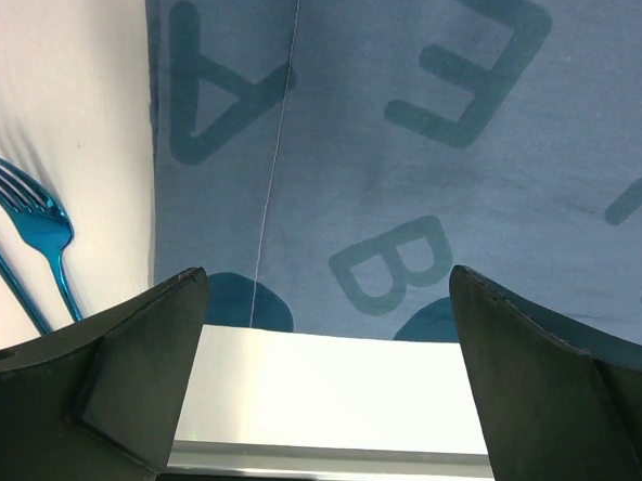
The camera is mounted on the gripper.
The forward offset of the fork from the gripper's fingertips along the tool axis is 4 centimeters.
Horizontally, the fork is offset from the gripper to the left.
